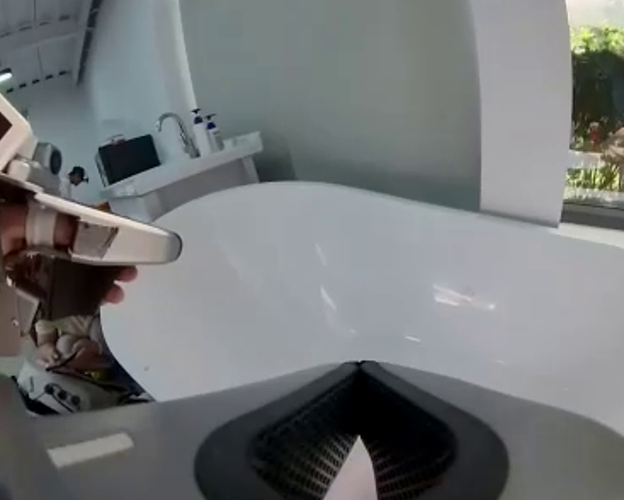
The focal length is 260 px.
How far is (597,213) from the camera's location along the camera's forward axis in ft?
1.661

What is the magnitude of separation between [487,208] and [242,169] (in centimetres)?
88.6

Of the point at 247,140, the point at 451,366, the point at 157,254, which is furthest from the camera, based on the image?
the point at 247,140

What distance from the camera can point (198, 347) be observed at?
0.656 metres

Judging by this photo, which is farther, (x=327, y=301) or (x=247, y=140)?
(x=247, y=140)

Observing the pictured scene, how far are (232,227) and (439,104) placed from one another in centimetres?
72.3

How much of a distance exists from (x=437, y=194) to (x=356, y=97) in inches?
17.10

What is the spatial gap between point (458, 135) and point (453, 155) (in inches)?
2.56

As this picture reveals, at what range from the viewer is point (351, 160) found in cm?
92.5

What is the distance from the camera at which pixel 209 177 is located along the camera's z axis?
0.912 m

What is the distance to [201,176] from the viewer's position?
88.4 cm

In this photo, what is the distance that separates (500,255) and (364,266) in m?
0.398

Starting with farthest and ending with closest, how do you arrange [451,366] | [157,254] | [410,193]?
[410,193] > [451,366] > [157,254]

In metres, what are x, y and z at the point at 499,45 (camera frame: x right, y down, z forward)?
(0.364, -0.428, 0.348)

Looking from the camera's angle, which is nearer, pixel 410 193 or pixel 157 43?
pixel 410 193

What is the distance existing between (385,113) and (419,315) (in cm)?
65.8

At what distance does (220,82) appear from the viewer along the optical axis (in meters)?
1.192

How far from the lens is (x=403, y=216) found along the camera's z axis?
678 mm

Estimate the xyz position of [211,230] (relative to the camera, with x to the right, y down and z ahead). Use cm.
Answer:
(-29.7, -5.6, 75.7)

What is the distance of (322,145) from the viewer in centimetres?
97.9

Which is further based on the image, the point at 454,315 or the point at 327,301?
the point at 327,301

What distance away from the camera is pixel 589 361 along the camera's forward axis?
36.4 cm

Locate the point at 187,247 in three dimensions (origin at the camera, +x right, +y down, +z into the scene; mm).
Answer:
(-347, -5, 707)
